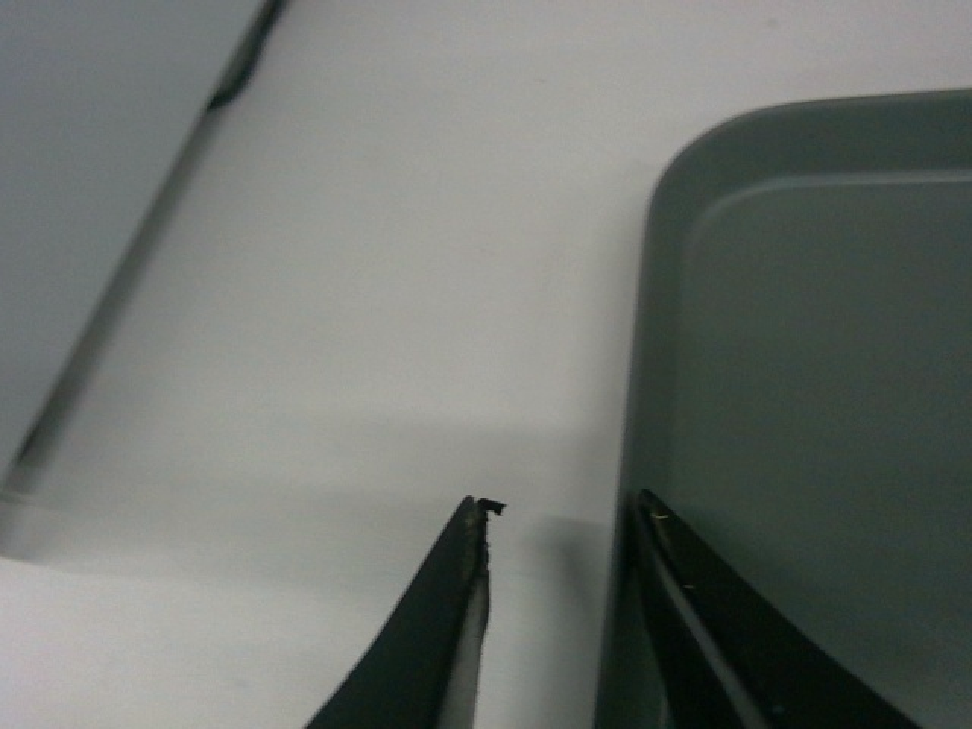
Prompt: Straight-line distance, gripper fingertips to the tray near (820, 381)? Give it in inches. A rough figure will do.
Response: about 2 in

